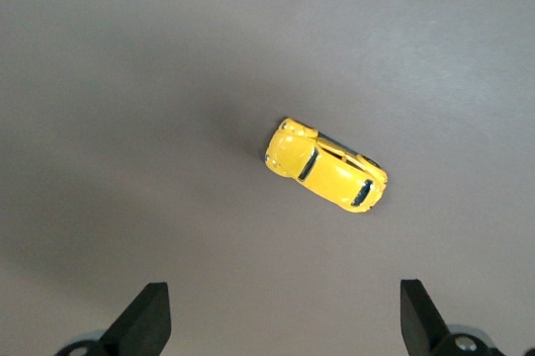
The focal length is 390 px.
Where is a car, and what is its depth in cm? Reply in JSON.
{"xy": [327, 167], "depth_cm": 29.5}
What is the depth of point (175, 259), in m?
0.36
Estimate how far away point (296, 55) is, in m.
0.32
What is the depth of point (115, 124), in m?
0.34
